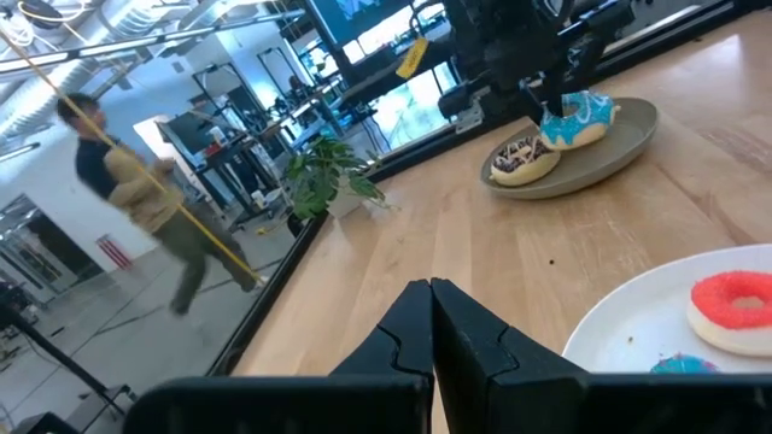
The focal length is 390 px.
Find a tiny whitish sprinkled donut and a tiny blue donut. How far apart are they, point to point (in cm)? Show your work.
Tiny whitish sprinkled donut: at (524, 163), depth ~ 42.6 cm
Tiny blue donut: at (574, 130), depth ~ 39.7 cm
Gap in the image plane ~ 5.1 cm
Depth gap = 42.6 - 39.7 = 2.9 cm
Straight-line distance = sqrt(gap in the image plane**2 + depth gap**2) = sqrt(5.1**2 + 2.9**2) = 5.9 cm
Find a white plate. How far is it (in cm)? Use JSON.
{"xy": [633, 332], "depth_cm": 22.8}
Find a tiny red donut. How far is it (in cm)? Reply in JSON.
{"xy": [732, 285], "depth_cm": 20.9}
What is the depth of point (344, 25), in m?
1.10
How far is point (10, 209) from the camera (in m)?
3.59
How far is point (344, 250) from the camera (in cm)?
56.7
